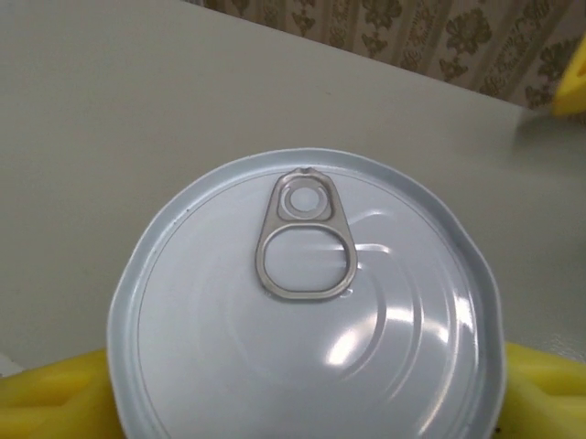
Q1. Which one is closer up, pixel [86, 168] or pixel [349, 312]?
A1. Pixel [349, 312]

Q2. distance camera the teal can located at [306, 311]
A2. Roughly 7.1 cm

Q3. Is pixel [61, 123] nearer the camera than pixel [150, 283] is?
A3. No

